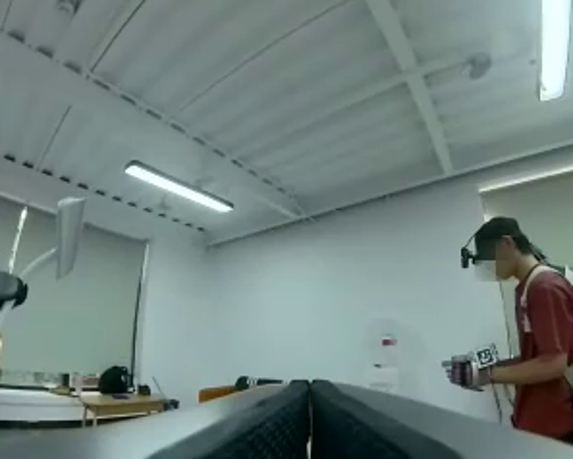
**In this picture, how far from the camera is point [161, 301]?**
Roughly 13.6 ft.

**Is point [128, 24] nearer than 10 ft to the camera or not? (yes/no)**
Yes.

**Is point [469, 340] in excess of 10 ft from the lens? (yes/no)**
No.

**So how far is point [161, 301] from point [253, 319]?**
Roughly 4.8 ft.

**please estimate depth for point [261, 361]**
Roughly 11.9 ft.

